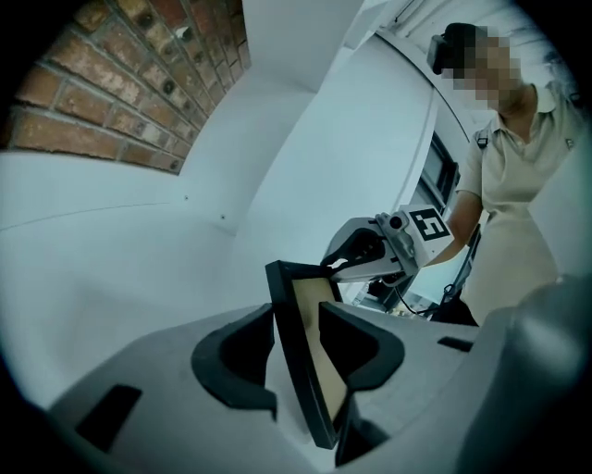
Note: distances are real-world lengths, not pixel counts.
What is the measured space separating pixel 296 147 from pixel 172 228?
0.63 metres

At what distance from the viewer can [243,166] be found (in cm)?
35.3

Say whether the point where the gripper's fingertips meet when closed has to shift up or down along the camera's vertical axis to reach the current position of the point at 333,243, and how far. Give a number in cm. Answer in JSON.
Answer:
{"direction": "up", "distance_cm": 4.2}

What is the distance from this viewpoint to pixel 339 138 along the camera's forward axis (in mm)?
656

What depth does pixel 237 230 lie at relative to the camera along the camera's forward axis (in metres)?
0.39

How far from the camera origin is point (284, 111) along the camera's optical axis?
32.7 centimetres

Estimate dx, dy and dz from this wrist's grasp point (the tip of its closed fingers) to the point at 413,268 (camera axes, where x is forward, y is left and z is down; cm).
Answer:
(4.8, -15.1, -0.7)

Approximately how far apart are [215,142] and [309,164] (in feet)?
1.52

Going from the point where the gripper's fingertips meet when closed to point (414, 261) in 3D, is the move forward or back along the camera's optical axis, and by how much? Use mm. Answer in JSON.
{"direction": "forward", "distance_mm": 53}

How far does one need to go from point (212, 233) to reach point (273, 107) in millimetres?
409

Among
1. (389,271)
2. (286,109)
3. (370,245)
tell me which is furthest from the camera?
(286,109)

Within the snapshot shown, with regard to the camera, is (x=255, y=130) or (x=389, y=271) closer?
(x=389, y=271)

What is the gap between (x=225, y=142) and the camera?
12.85 inches

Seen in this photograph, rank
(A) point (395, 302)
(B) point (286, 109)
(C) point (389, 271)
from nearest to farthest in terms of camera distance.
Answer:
(C) point (389, 271) → (B) point (286, 109) → (A) point (395, 302)

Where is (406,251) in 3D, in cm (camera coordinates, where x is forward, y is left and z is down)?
(16.4, -15.0, 2.3)

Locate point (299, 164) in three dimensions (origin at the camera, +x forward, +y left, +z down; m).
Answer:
(0.656, -0.007, -0.355)

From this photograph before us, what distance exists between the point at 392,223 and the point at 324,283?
0.14 m

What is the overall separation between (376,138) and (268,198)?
0.74 metres

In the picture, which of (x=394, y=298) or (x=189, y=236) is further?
(x=394, y=298)

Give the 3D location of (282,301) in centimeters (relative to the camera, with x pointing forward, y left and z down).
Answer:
(10.5, 1.2, 5.3)

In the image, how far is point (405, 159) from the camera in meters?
0.75

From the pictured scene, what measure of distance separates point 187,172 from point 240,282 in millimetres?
372

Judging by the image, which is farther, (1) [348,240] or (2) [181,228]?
(2) [181,228]

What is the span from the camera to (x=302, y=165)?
0.66 meters

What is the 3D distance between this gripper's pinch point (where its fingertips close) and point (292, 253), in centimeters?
64.7

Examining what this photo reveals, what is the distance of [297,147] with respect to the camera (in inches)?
25.01

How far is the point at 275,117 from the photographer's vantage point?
0.33 m
